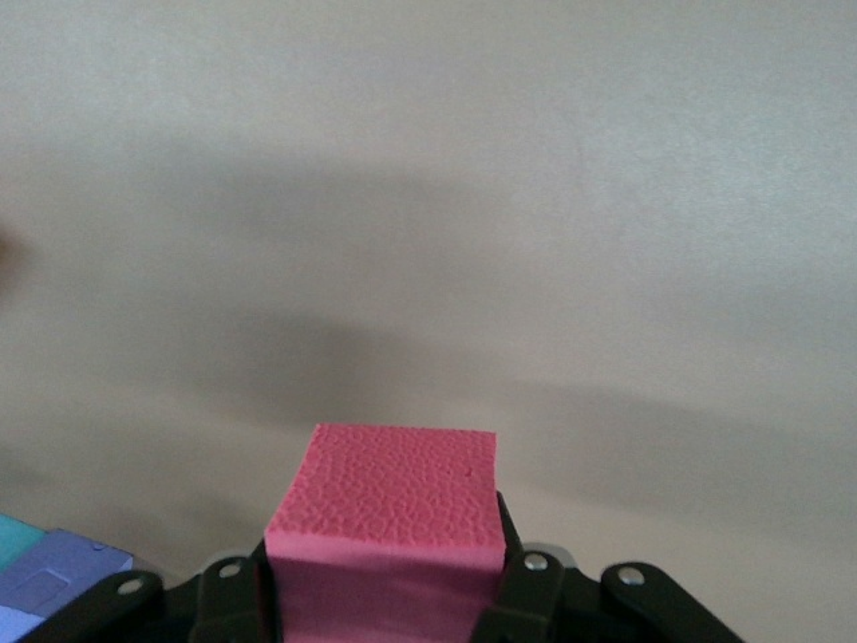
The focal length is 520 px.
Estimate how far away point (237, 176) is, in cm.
27.8
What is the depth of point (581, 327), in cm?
27.7
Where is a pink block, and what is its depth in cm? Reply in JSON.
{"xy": [384, 543], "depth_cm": 11.5}
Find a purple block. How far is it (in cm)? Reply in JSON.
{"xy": [63, 563], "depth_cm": 33.6}
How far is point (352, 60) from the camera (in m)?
0.26
